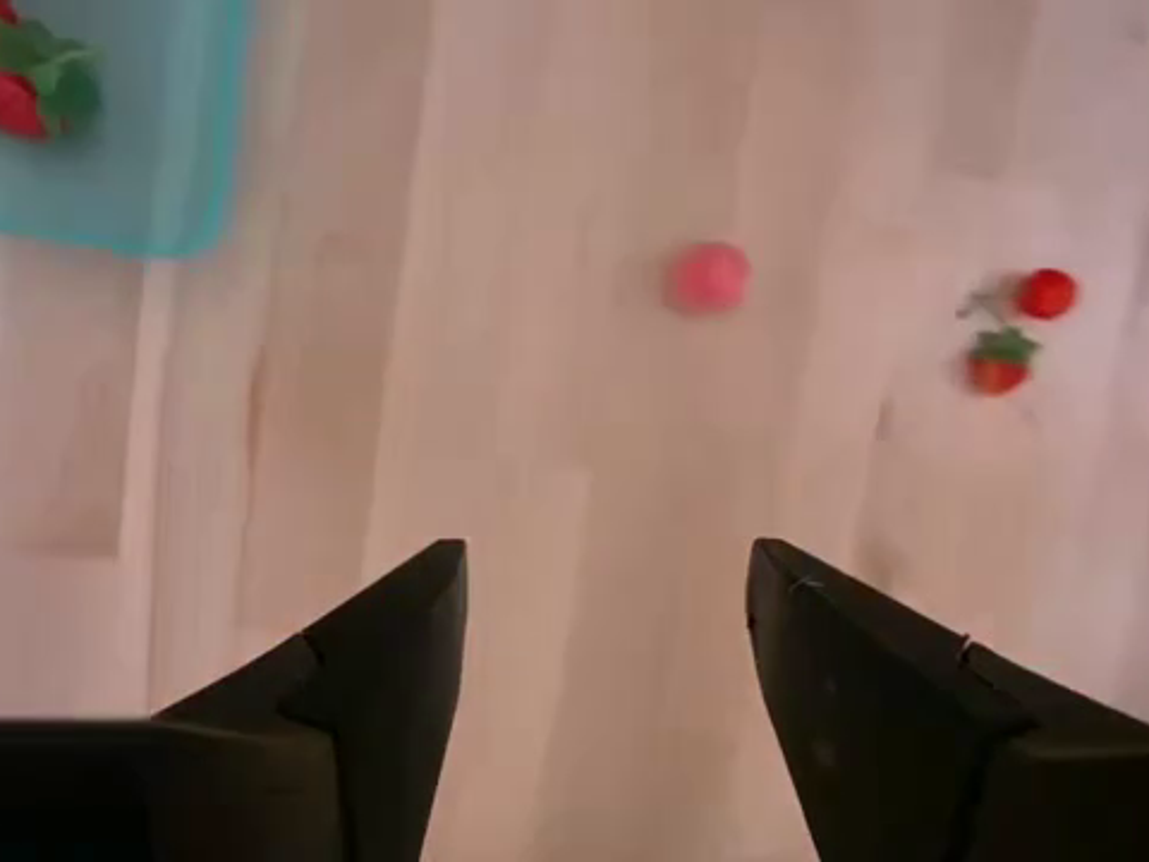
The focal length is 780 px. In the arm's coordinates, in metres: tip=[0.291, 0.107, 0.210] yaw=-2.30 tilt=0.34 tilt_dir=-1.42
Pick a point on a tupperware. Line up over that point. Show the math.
Tupperware: at (128, 180)
Where the gripper would land: (450, 442)
Error right in the image ~ -0.118 m
Error up in the image ~ 0.101 m
Image right, in the arm's axes = (cos(yaw), sin(yaw)) = (cos(-2.30), sin(-2.30)) = (-0.666, -0.746)
Image up, in the arm's axes = (-sin(yaw), cos(yaw)) = (0.746, -0.666)
Move = error right * image right + error up * image up = -0.118 * (-0.666, -0.746) + 0.101 * (0.746, -0.666) = (0.154, 0.021) m
Goal = tip + move = (0.291, 0.107) + (0.154, 0.021) = (0.445, 0.128) m
Distance to move = sqrt(0.154**2 + 0.021**2) = 0.155 m
Already lined up (within 0.02 m)? 0.155 >= 0.02, so no
